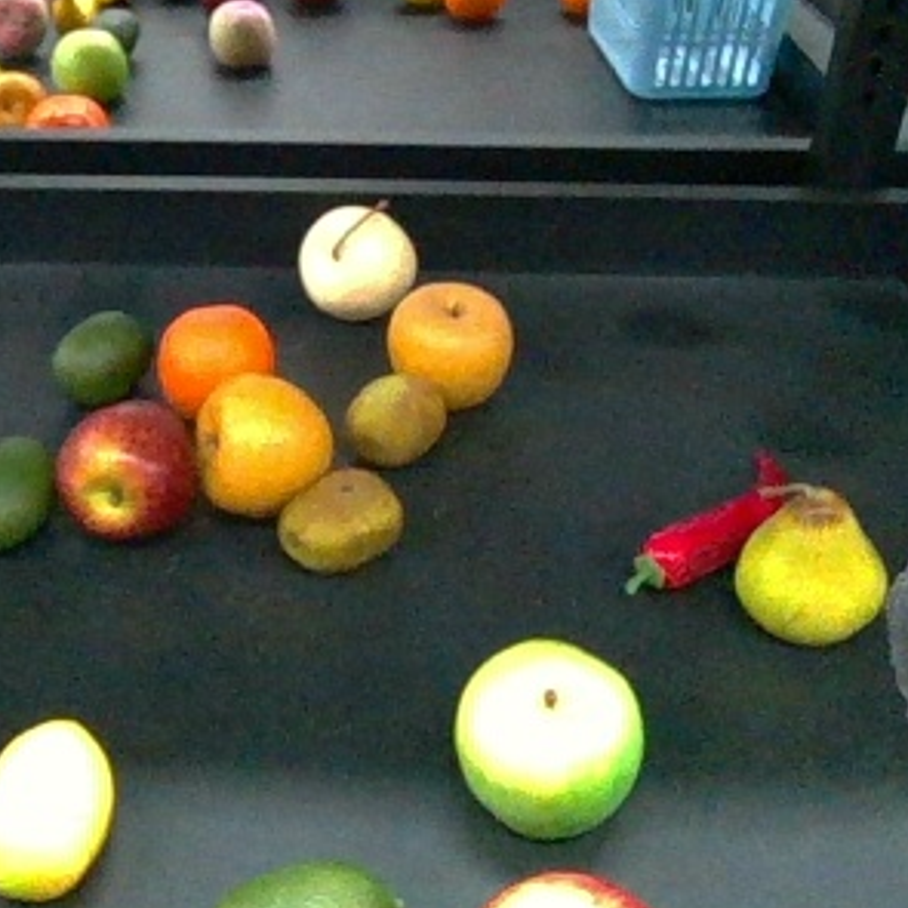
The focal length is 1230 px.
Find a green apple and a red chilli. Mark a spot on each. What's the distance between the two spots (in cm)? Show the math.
Green apple: pixel (546, 718), depth ~ 53.7 cm
Red chilli: pixel (691, 549), depth ~ 68.4 cm
Offset in the image plane ~ 12.2 cm
Depth offset = 68.4 - 53.7 = 14.7 cm
Straight-line distance = sqrt(offset in the image plane**2 + depth offset**2) = sqrt(12.2**2 + 14.7**2) = 19.1 cm
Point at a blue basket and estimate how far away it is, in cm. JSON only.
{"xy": [691, 20], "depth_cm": 134.0}
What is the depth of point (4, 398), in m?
0.855
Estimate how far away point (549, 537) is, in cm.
72.7
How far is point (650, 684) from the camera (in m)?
0.628
